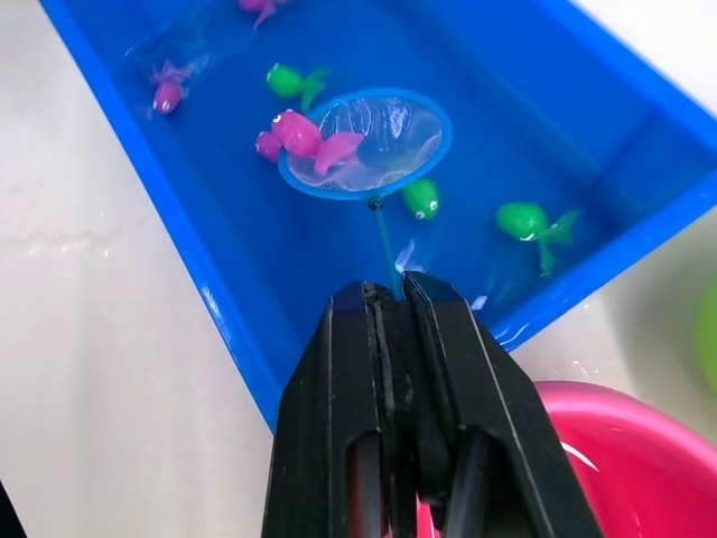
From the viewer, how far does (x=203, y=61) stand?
0.27 m

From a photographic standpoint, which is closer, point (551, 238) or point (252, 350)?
point (252, 350)

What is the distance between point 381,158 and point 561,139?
0.09 metres

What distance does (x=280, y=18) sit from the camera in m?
0.28

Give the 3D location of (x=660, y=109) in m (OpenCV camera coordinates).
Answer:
(0.109, -0.056, 0.156)

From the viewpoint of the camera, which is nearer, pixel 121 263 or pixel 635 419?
pixel 635 419

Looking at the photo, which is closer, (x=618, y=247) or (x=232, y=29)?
(x=618, y=247)

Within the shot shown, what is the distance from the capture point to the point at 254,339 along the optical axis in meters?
0.15

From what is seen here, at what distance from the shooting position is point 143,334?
25.3 centimetres

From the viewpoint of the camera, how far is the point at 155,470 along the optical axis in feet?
0.75

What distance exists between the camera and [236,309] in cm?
15.3

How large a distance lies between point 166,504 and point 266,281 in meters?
0.12

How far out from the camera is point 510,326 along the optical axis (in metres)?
0.14

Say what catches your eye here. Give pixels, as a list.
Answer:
- net (368,144)

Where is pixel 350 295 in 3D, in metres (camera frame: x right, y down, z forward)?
(-0.002, 0.005, 0.079)

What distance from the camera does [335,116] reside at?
19.9cm

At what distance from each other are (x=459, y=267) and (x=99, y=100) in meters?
0.18

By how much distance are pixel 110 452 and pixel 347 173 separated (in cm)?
19.5
